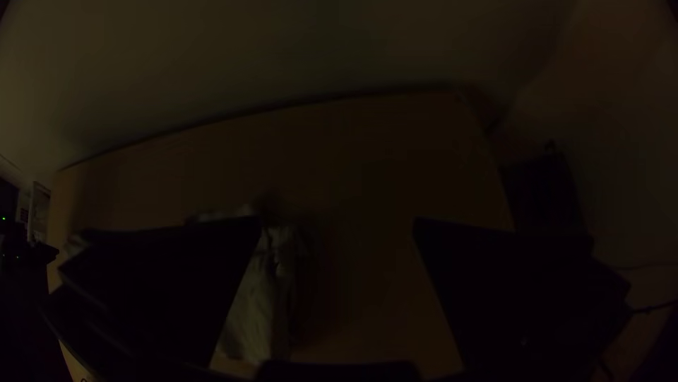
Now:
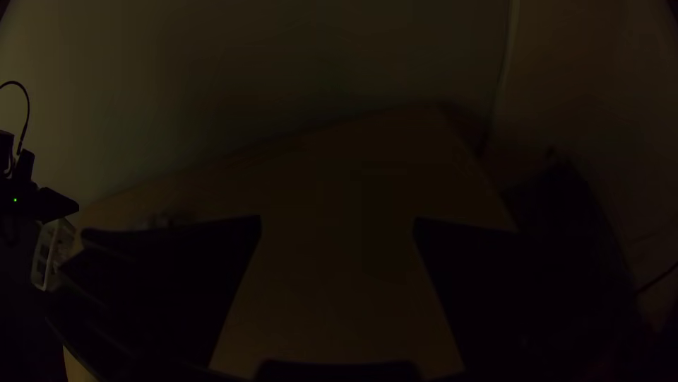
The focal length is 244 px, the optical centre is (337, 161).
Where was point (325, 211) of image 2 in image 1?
[326, 227]
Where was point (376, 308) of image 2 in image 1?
[375, 343]
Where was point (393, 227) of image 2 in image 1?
[404, 259]
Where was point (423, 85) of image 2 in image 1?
[457, 65]
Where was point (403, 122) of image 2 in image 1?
[430, 113]
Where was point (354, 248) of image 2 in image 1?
[359, 279]
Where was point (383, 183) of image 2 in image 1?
[400, 199]
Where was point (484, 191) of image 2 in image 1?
[503, 225]
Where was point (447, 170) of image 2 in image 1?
[472, 192]
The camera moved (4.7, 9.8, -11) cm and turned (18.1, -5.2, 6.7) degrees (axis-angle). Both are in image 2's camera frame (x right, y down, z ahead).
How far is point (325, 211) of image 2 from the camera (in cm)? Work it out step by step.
Match in image 1: (326, 227)
Lens distortion: small
Corrected for the turn = (326, 227) rotated by (-18.1, 5.2, -6.7) degrees = (362, 321)
Shift in y = 321 − 211 = 110 px
Pixels from centre = 321 − 161 = 160 px
Depth = (focal length × move down − pixels from centre × move ahead) / shift = (244 × 9.8 − 160 × (-11)) / 110 = (2391.2 − (-1760)) / 110 = 4151.2 / 110 = 37.7 cm
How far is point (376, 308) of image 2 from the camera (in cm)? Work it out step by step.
Match in image 1: (375, 343)
Lens distortion: too large to triangulate
Depth ≈ 26.2 cm
